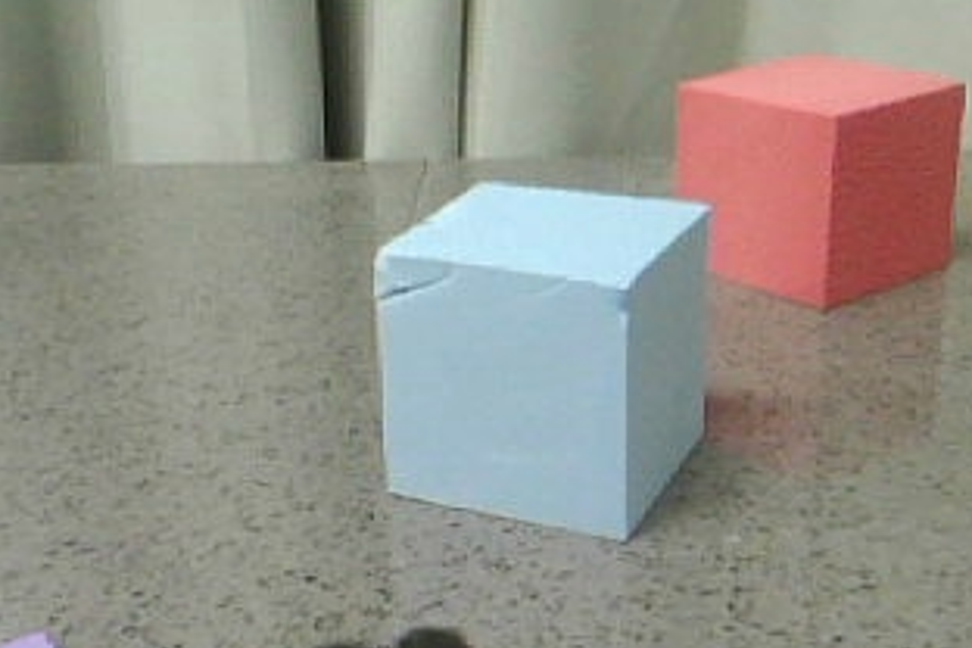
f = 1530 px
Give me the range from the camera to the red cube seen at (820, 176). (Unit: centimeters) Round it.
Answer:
45cm
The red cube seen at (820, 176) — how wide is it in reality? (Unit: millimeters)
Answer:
84mm
